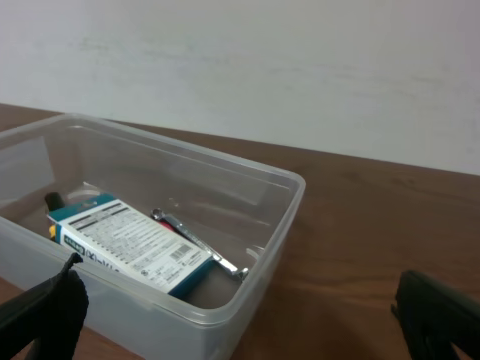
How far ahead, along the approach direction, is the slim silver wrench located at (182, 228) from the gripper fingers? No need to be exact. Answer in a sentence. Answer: In the pointing direction, the distance still to close between the jaws and the slim silver wrench located at (182, 228) is 24 cm.
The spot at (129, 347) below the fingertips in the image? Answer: Yes.
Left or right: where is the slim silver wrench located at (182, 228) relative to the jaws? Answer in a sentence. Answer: Relative to my fingers, the slim silver wrench located at (182, 228) is on my left.
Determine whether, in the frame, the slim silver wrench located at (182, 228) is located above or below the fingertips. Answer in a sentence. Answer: In the frame, the slim silver wrench located at (182, 228) is above the fingertips.
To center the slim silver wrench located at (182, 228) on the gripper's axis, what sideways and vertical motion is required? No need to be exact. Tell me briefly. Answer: Move the gripper 6 cm left and 13 cm down.
